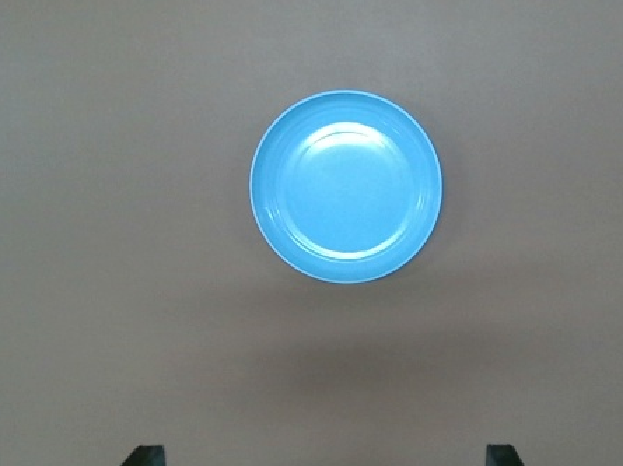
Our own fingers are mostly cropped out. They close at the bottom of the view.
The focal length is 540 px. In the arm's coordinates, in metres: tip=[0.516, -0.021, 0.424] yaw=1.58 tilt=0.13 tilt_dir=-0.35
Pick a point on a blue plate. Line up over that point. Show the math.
Blue plate: at (346, 171)
Where the gripper would land: (369, 226)
Offset right in the picture ≈ -0.024 m
Offset up in the picture ≈ 0.058 m
Picture right, in the arm's axes = (cos(yaw), sin(yaw)) = (cos(1.58), sin(1.58)) = (-0.009, 1.000)
Picture up, in the arm's axes = (-sin(yaw), cos(yaw)) = (-1.000, -0.009)
Move = offset right · picture right + offset up · picture up = -0.024 · (-0.009, 1.000) + 0.058 · (-1.000, -0.009) = (-0.058, -0.025) m
Goal = tip + move = (0.516, -0.021) + (-0.058, -0.025) = (0.458, -0.046) m
Length of the move = √((-0.058)² + (-0.025)²) = 0.063 m
Already lined up (within 0.02 m)? 0.063 ≥ 0.02, so no
